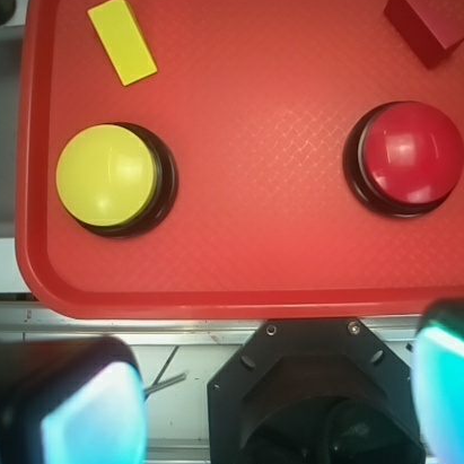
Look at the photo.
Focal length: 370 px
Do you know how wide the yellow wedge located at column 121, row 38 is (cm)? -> It measures about 3.2 cm.
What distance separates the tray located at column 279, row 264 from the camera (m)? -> I'd estimate 0.283 m.
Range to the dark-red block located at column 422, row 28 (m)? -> Maybe 0.274 m.
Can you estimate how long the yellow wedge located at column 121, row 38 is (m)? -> 0.068 m or so.
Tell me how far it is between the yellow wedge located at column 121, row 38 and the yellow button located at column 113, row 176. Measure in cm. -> Just about 11.9 cm.
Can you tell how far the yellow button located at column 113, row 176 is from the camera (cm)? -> I'd say 25.2 cm.
